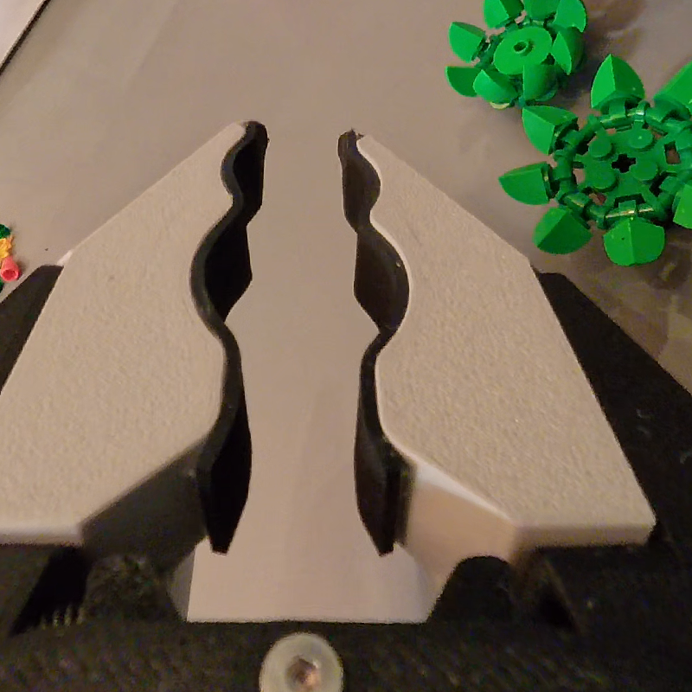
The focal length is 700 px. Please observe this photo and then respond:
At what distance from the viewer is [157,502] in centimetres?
7.1

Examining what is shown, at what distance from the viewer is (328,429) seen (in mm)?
186

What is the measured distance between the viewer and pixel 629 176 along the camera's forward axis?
14.2 cm

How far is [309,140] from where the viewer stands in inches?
8.92

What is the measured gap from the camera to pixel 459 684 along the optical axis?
0.056 metres

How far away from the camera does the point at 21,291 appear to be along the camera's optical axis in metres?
0.090

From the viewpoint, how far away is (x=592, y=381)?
83 millimetres

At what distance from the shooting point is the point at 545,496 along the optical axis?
2.84 inches

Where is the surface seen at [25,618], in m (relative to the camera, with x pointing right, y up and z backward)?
(-0.027, -0.021, -0.062)

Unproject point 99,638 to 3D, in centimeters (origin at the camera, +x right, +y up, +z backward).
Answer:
(-1.9, -2.1, -5.7)

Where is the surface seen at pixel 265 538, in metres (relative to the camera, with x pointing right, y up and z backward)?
(-0.020, -0.044, -0.185)

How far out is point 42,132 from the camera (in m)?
0.334
